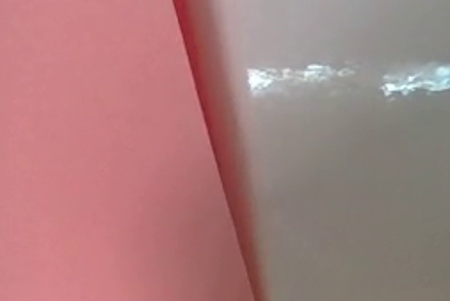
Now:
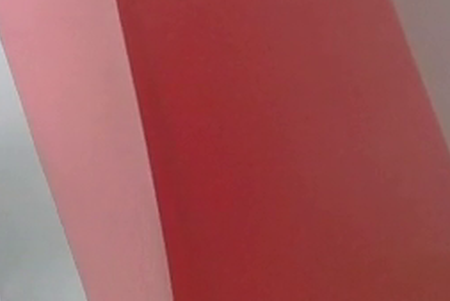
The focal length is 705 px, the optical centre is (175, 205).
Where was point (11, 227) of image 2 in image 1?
out of view
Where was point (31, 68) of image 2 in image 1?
out of view
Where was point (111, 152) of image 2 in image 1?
out of view
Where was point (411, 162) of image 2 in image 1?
out of view
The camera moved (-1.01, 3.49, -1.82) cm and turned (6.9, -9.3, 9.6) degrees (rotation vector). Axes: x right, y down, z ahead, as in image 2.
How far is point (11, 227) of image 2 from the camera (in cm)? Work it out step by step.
In image 1: out of view, so can't triangulate
Depth by eye ≈ 19.9 cm
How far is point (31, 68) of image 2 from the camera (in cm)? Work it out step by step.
In image 1: out of view, so can't triangulate
Depth by eye ≈ 17.2 cm
